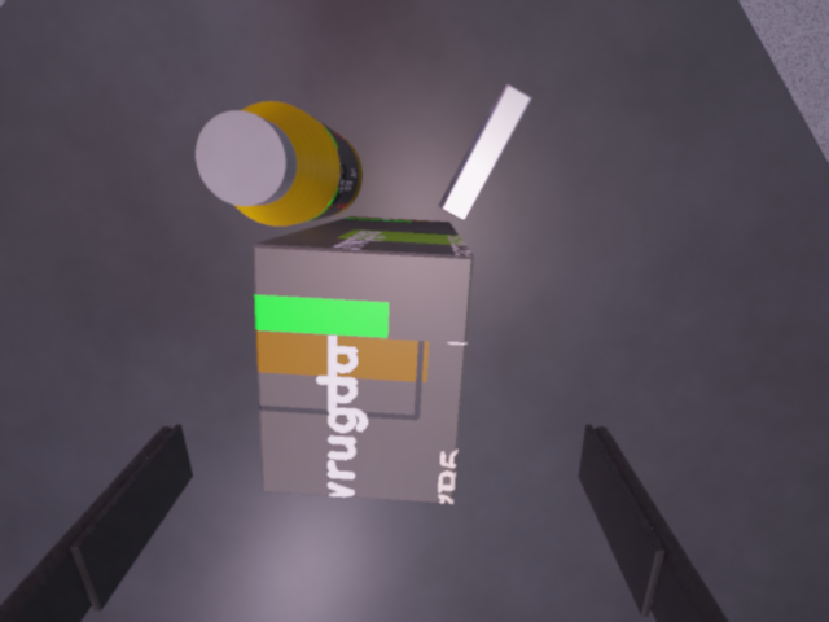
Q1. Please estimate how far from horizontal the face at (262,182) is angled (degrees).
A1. about 0 degrees

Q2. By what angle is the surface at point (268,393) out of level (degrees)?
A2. about 0 degrees

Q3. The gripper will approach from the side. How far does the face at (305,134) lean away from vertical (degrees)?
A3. about 26 degrees

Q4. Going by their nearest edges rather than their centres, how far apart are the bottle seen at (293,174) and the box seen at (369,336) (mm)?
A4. about 5 mm

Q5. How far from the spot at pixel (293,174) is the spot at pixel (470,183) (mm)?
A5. about 73 mm

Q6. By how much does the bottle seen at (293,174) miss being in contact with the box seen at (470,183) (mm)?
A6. about 46 mm

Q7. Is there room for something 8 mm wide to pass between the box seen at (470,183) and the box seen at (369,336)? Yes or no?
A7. no

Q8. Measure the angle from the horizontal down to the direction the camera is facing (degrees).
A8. about 75 degrees

